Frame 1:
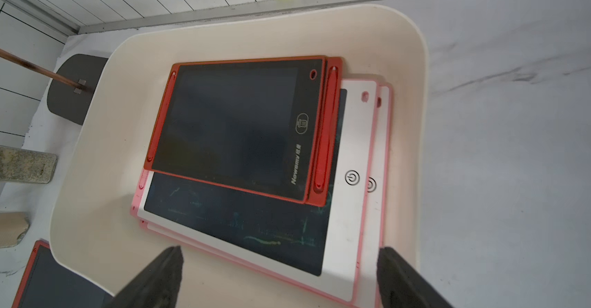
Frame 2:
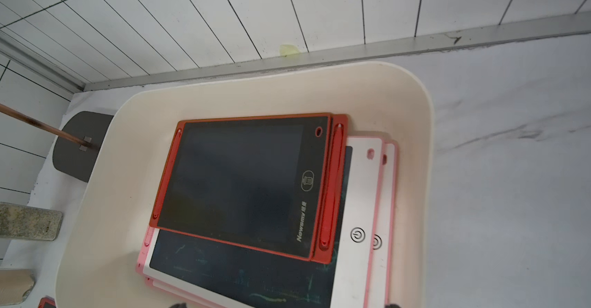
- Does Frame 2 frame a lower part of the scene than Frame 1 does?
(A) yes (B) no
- B
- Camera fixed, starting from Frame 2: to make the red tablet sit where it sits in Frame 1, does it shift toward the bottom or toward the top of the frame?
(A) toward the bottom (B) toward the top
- B
